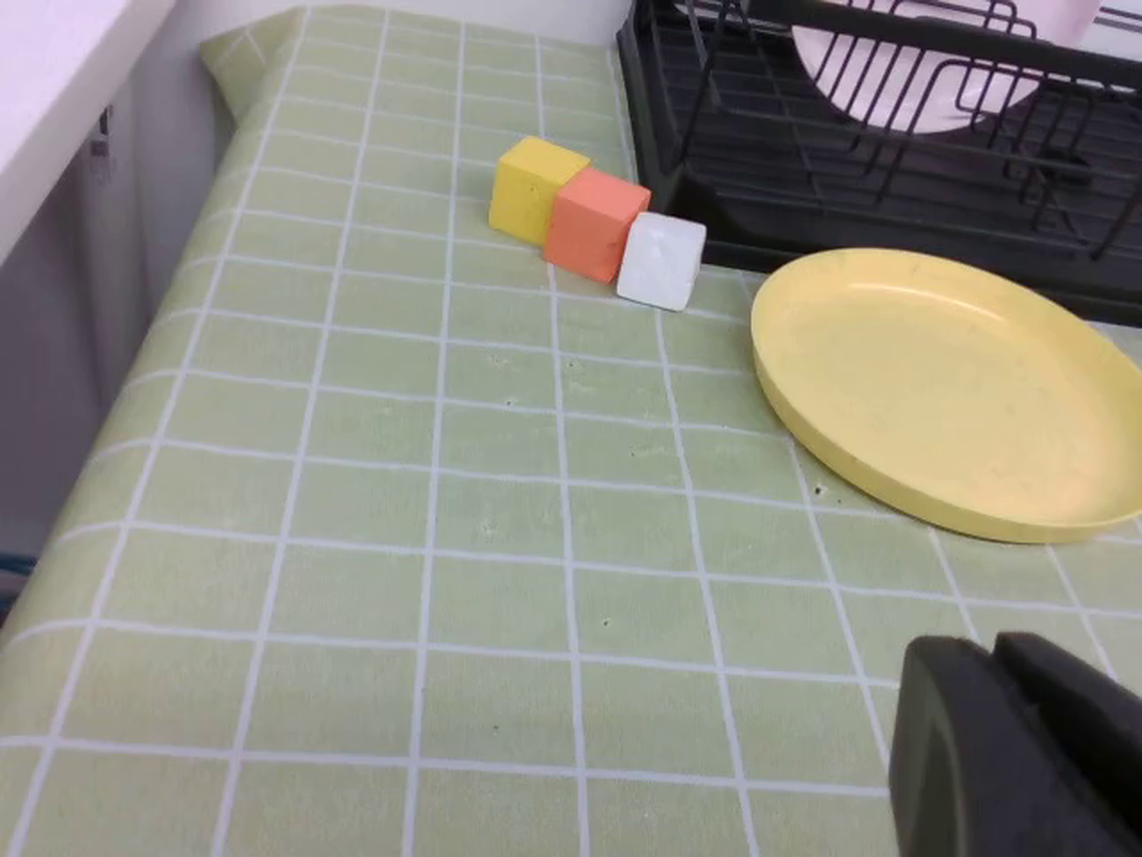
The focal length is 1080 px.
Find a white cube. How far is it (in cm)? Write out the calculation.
Pixel: (664, 245)
Endpoints: (651, 303), (671, 218)
Size in the image = sqrt((671 - 651)^2 + (303 - 218)^2) = 87 px
Actual size: about 3.8 cm
Depth = focal length * actual size / size in the image = 1080 * 3.8 / 87 = 47.2 cm
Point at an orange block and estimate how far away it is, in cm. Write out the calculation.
Pixel: (596, 209)
Endpoints: (573, 272), (611, 177)
Size in the image = sqrt((611 - 573)^2 + (272 - 177)^2) = 102 px
Actual size: about 4.6 cm
Depth = focal length * actual size / size in the image = 1080 * 4.6 / 102 = 48.7 cm
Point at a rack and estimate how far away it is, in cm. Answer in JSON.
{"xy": [1028, 195], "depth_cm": 61.4}
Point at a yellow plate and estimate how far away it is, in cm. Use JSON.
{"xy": [941, 384], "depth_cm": 49.1}
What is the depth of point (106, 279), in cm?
79.1
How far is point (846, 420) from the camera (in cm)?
45.7
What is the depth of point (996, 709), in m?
0.09
